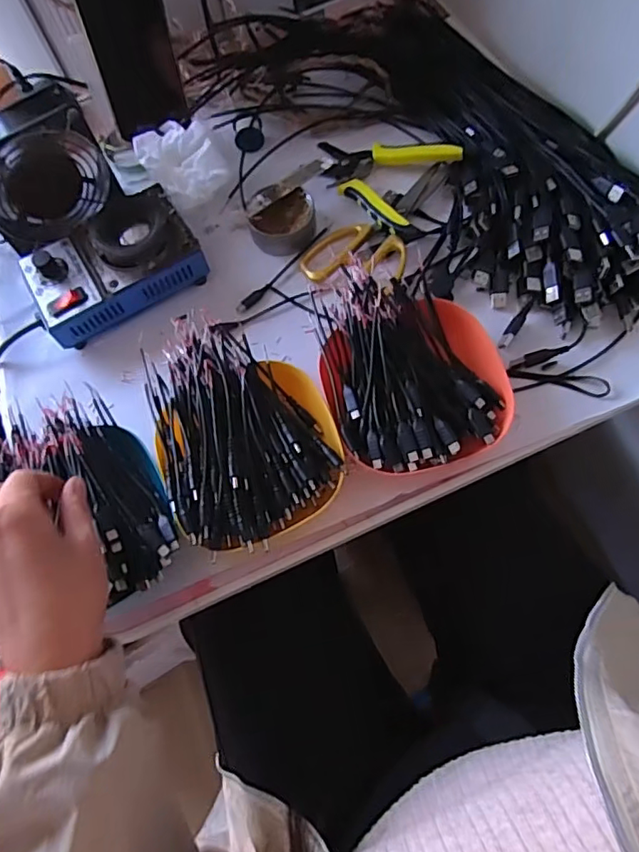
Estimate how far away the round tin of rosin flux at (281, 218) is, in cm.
54.0
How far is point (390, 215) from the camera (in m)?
0.532
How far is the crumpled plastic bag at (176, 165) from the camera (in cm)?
56.4
